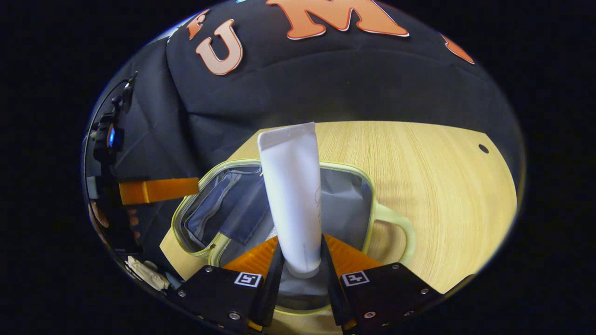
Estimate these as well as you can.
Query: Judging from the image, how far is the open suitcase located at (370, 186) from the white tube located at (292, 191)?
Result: About 16.8 centimetres, straight-line.
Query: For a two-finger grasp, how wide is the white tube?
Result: 3.5 centimetres, roughly.
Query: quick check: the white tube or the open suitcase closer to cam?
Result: Closer: the white tube
